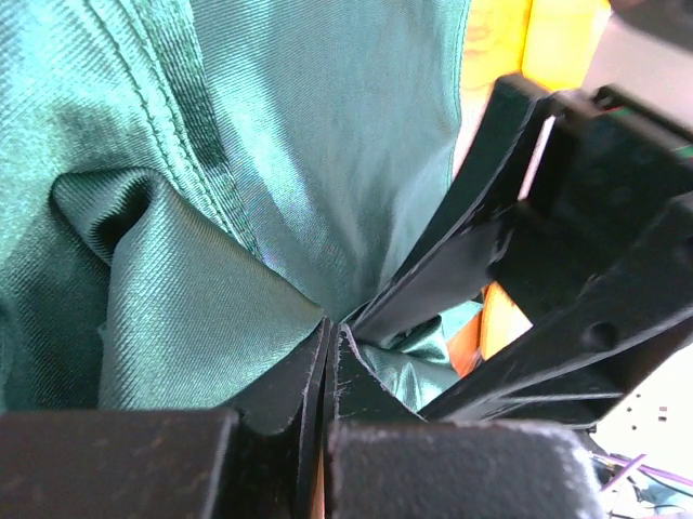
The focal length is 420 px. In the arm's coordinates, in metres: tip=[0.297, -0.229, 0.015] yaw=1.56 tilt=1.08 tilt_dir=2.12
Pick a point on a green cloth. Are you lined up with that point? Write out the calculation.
Green cloth: pixel (279, 130)
Where the gripper would land if lowered straight down: (315, 327)
Offset right in the image ≈ -0.017 m
Offset up in the image ≈ 0.068 m
Image right, in the arm's axes = (cos(yaw), sin(yaw)) = (cos(1.56), sin(1.56)) = (0.011, 1.000)
Image up, in the arm's axes = (-sin(yaw), cos(yaw)) = (-1.000, 0.011)
Move = offset right × image right + offset up × image up = -0.017 × (0.011, 1.000) + 0.068 × (-1.000, 0.011) = (-0.068, -0.016) m
Target = tip + move = (0.297, -0.229) + (-0.068, -0.016) = (0.229, -0.245) m
Distance to move = √((-0.068)² + (-0.016)²) = 0.070 m
Lined up (within 0.02 m)? 0.070 ≥ 0.02, so no
